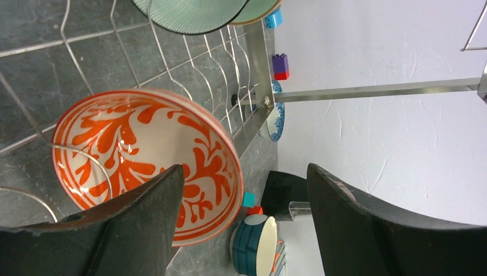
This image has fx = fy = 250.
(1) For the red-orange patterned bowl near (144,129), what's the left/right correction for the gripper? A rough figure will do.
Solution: left 7 centimeters
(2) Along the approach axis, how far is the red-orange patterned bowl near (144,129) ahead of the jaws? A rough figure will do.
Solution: 3 centimeters
